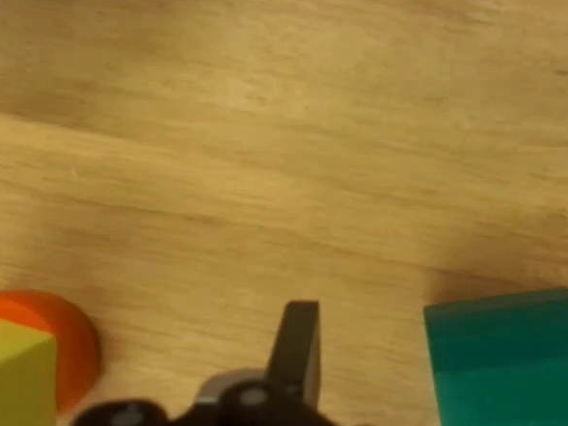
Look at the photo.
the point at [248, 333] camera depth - 8 in.
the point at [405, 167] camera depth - 8 in.
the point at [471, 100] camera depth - 7 in.
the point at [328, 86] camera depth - 8 in.
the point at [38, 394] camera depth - 7 in.
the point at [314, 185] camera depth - 8 in.
